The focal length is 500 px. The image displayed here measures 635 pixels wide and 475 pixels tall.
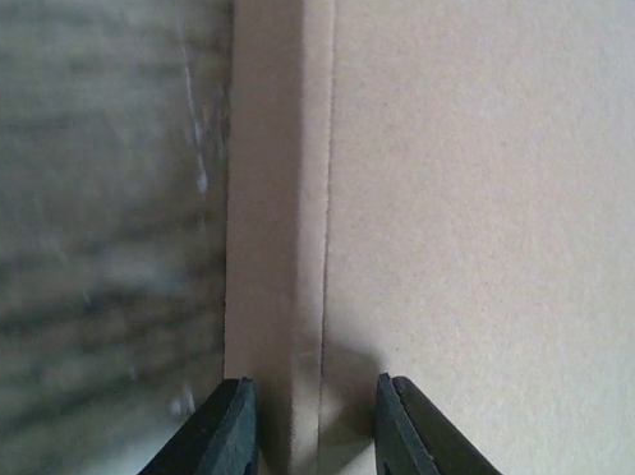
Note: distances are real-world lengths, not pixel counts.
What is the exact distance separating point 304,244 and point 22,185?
2.00 inches

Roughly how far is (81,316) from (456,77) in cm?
8.9

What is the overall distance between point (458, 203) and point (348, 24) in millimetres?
45

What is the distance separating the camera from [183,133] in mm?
102

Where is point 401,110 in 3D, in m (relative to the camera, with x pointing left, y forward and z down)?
(-0.016, 0.095, -0.024)

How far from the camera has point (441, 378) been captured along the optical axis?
11.1 centimetres

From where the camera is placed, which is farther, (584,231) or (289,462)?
(584,231)

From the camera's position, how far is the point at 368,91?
3.52 inches

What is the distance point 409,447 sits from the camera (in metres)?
0.07

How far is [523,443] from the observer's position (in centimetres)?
13.8

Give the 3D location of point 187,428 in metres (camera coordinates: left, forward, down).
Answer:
(0.018, 0.071, 0.027)

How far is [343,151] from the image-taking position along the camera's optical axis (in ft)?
0.28

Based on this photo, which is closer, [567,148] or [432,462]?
[432,462]

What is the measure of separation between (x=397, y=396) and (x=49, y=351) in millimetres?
63

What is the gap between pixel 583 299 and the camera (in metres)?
0.15

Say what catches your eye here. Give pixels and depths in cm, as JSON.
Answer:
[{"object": "narrow side strip", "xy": [277, 233], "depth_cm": 8.8}, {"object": "broad panel", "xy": [500, 208], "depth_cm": 11.8}]

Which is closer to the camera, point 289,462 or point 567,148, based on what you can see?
point 289,462

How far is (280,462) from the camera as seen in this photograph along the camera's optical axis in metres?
0.09
